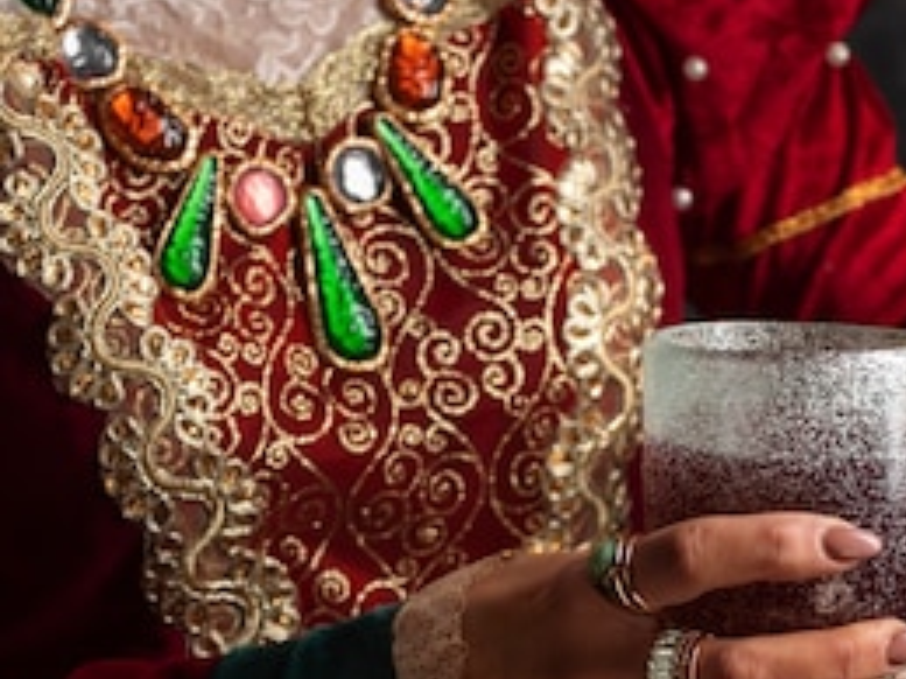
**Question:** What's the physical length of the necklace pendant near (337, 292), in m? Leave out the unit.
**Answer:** 0.067

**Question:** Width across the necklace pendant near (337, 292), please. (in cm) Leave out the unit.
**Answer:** 2.0

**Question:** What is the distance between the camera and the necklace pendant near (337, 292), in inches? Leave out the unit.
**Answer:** 60.2

